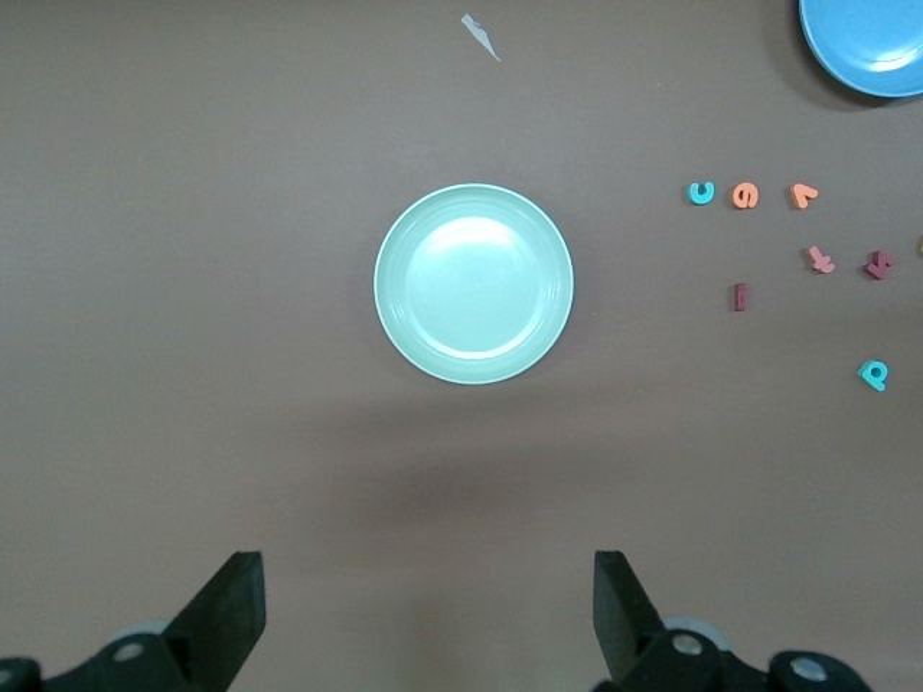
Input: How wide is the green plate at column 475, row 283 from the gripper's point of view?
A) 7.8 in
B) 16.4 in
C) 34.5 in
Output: A) 7.8 in
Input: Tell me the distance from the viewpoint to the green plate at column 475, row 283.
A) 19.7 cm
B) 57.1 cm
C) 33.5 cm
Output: B) 57.1 cm
